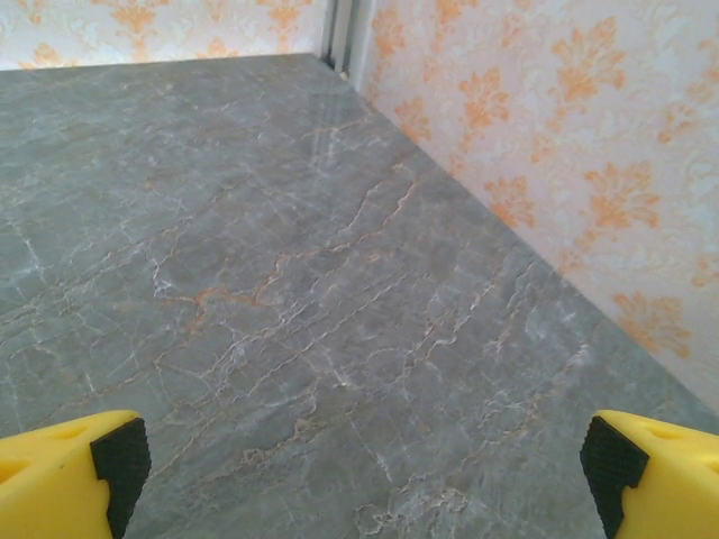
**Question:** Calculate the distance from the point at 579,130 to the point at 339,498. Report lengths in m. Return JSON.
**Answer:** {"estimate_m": 0.286}

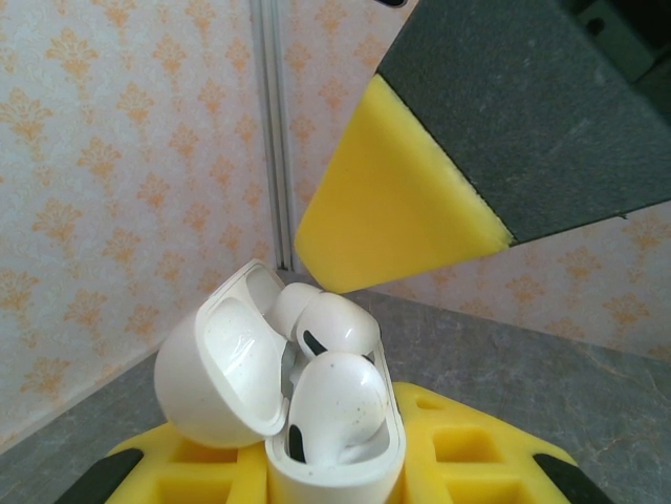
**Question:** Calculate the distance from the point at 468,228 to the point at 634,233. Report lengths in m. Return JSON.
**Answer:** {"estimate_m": 0.650}

